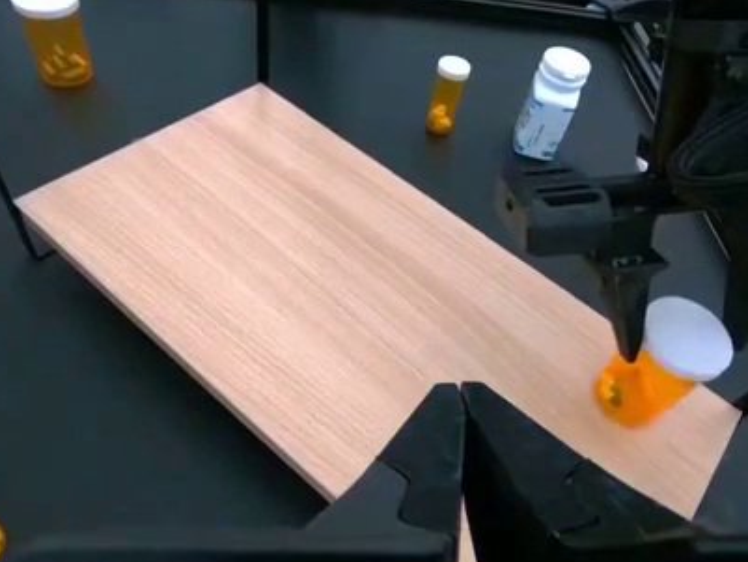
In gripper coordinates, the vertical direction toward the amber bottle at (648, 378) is down.
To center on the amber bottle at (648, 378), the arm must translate right.
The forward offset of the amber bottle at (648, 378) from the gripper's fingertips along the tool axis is 0.166 meters.
